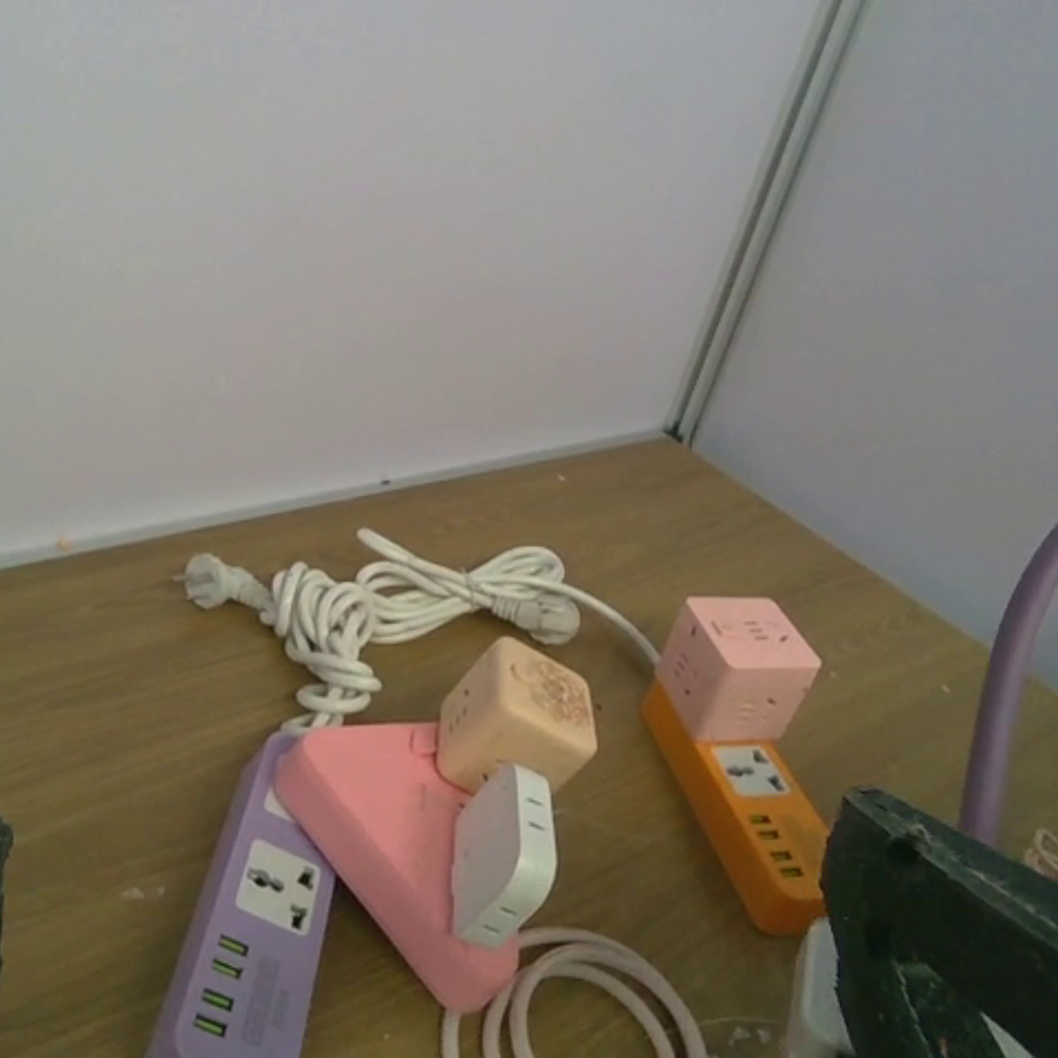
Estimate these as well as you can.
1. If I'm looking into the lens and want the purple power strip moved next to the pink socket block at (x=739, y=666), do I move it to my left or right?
left
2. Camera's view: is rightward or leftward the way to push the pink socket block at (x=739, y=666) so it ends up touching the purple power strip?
leftward
